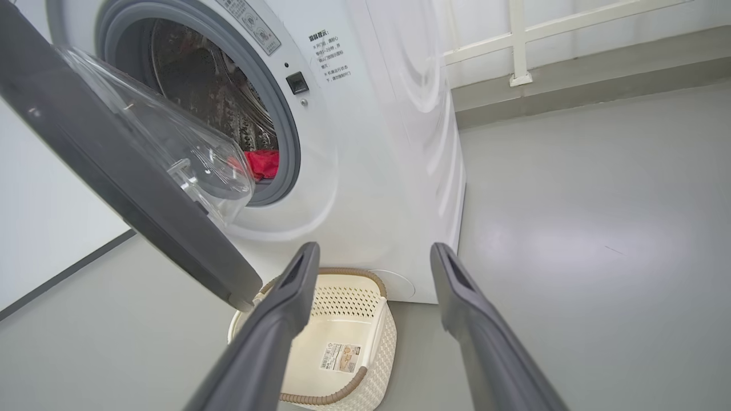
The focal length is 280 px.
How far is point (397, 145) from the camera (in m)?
0.340
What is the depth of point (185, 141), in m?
0.304
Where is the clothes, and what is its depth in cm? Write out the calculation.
Pixel: (262, 163)
Edges: (261, 149), (264, 179)
Apparent span = sqrt((264 - 261)**2 + (179 - 149)**2) = 30 px
True span ~ 5.8 cm
Distance = focal length * true span / apparent span = 280 * 5.8 / 30 = 54.1 cm
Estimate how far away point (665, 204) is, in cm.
53.9
